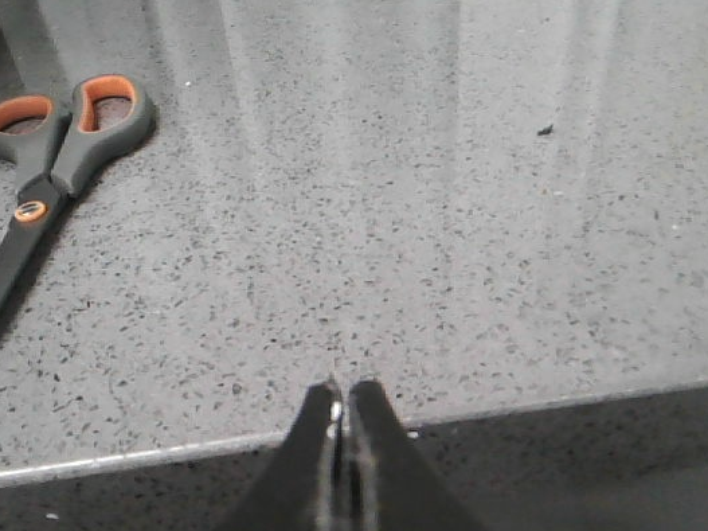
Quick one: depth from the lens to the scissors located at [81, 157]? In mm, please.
Around 263 millimetres.
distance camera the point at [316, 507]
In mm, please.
Around 76 millimetres.
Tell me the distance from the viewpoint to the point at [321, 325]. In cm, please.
Around 19.4 centimetres.
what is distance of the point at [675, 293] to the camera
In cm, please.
Around 19.7 centimetres.
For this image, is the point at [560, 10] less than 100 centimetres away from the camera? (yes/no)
Yes.
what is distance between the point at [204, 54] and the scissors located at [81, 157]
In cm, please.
Around 13.9 centimetres.
